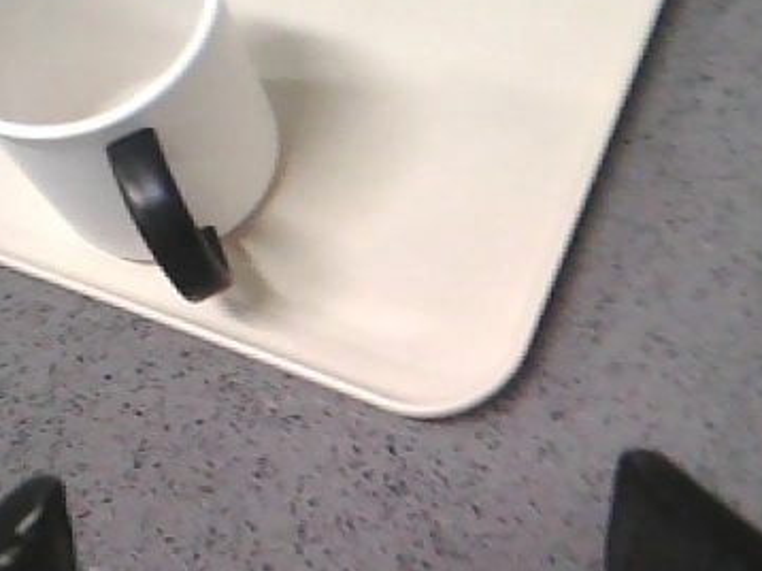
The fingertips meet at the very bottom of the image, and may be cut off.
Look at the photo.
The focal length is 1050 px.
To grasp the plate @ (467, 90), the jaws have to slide right.
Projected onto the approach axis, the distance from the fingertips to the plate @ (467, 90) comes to 0.288 m.
